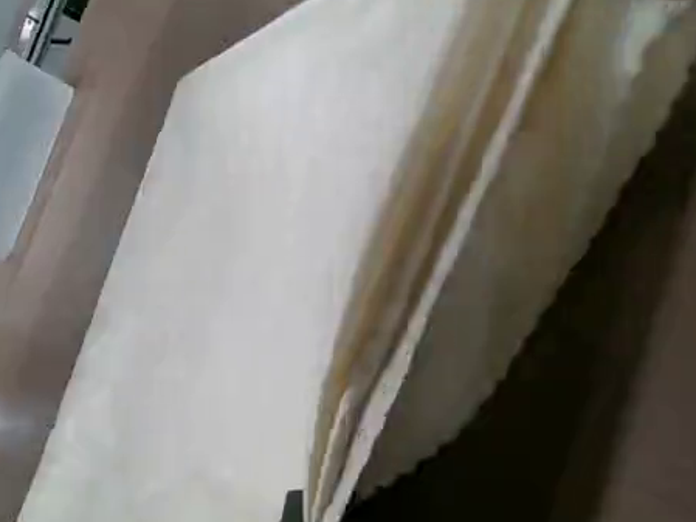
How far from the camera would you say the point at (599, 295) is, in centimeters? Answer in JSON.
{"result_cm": 14}
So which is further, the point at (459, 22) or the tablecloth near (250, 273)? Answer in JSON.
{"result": "tablecloth near (250, 273)"}
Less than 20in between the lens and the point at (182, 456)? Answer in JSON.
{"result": true}
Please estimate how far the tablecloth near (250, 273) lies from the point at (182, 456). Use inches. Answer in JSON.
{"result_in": 3}
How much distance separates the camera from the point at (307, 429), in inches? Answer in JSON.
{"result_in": 7}
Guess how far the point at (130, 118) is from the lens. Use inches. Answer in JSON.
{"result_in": 23}
